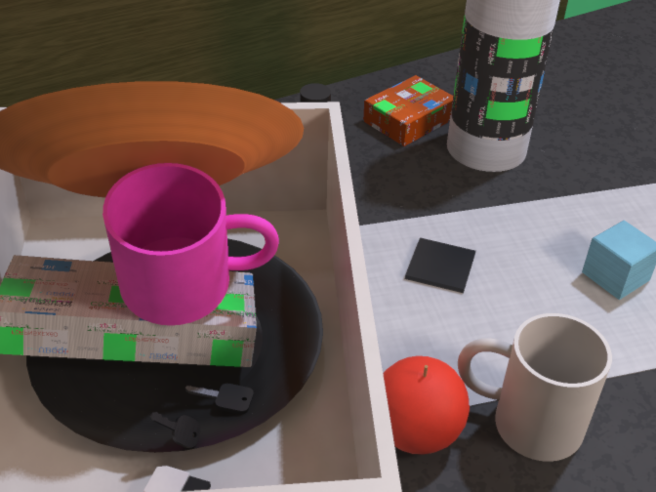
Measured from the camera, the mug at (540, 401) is 585 mm away.
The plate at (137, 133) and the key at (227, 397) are 212 mm apart.
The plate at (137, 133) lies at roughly 551 mm from the camera.
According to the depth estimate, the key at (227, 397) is 641 mm from the camera.
